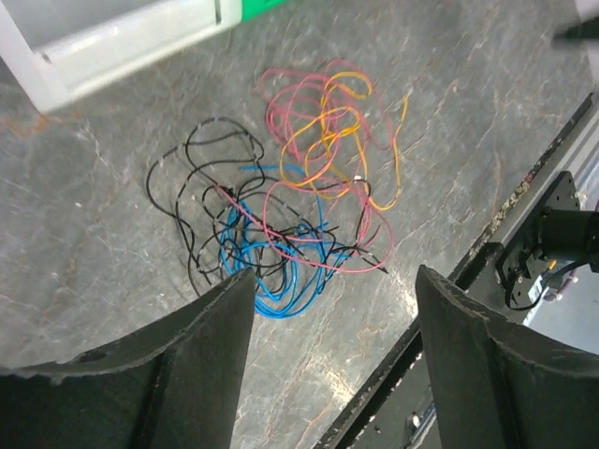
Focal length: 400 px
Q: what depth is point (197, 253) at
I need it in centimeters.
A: About 27.0 cm.
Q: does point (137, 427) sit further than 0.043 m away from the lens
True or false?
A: true
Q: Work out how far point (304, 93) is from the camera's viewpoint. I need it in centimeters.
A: It's 30.5 cm away.
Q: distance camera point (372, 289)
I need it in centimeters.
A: Close to 35.1 cm.
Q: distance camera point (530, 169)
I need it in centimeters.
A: 47.9 cm from the camera.
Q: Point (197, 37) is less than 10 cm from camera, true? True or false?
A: false
